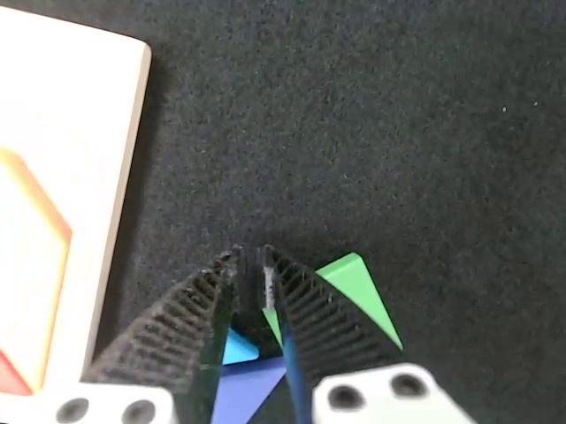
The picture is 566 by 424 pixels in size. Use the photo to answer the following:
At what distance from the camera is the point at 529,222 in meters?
0.136

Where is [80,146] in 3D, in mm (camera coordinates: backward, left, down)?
(-119, 58, -18)

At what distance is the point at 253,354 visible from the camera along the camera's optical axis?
12.4cm

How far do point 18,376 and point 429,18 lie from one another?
0.169 meters

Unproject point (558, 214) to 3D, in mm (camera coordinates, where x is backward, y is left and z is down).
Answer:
(-137, -95, 3)

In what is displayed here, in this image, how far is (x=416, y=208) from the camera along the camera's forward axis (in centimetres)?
13.3

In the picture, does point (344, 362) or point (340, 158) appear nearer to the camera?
point (344, 362)

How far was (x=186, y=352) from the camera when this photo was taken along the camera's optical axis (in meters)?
0.085

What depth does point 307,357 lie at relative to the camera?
8.6 centimetres

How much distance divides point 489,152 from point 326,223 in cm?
5.9

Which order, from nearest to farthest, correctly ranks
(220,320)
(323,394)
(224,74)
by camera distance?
(323,394) < (220,320) < (224,74)

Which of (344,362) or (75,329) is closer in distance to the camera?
(344,362)

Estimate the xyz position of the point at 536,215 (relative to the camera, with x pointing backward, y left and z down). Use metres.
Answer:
(-0.136, -0.087, 0.003)

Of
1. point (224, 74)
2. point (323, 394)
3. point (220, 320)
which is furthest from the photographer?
point (224, 74)

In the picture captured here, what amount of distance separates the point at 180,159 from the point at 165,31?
39 millimetres

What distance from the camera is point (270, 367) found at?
0.407 feet

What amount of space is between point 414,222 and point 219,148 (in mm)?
68

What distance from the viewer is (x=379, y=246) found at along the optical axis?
0.436ft

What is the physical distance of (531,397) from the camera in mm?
142

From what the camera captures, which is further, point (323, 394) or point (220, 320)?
point (220, 320)

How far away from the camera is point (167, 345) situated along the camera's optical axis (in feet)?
0.287

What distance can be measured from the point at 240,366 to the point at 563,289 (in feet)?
0.372

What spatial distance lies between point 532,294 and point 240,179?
4.22 inches
